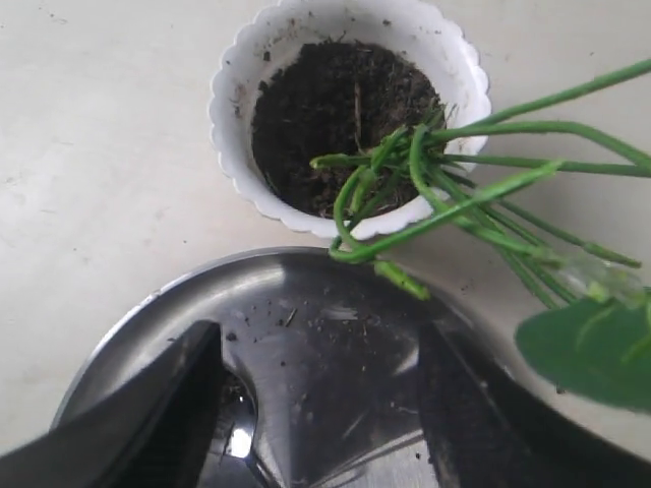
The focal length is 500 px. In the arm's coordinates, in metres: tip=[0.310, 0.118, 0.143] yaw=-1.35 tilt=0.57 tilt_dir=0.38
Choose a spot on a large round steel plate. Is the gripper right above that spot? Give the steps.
Large round steel plate: pixel (336, 295)
Where the gripper would land: (344, 340)
Error right in the picture ≈ -0.005 m
Error up in the picture ≈ 0.024 m
Picture right, in the arm's axes = (cos(yaw), sin(yaw)) = (cos(-1.35), sin(-1.35)) = (0.219, -0.976)
Picture up, in the arm's axes = (-sin(yaw), cos(yaw)) = (0.976, 0.219)
Move = error right × picture right + error up × picture up = -0.005 × (0.219, -0.976) + 0.024 × (0.976, 0.219) = (0.022, 0.010) m
New position = tip + move = (0.310, 0.118) + (0.022, 0.010) = (0.332, 0.128) m
Distance to move = √(0.022² + 0.010²) = 0.024 m
Lined up (within 0.02 m)? 0.024 ≥ 0.02, so no
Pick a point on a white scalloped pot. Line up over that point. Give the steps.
White scalloped pot: pixel (232, 113)
Where the gripper would land: (344, 340)
Error right in the picture ≈ -0.047 m
Error up in the picture ≈ 0.098 m
Picture right, in the arm's axes = (cos(yaw), sin(yaw)) = (cos(-1.35), sin(-1.35)) = (0.219, -0.976)
Picture up, in the arm's axes = (-sin(yaw), cos(yaw)) = (0.976, 0.219)
Move = error right × picture right + error up × picture up = -0.047 × (0.219, -0.976) + 0.098 × (0.976, 0.219) = (0.085, 0.067) m
New position = tip + move = (0.310, 0.118) + (0.085, 0.067) = (0.395, 0.185) m
Distance to move = √(0.085² + 0.067²) = 0.108 m
Lined up before the move (within 0.02 m)? 0.108 ≥ 0.02, so no
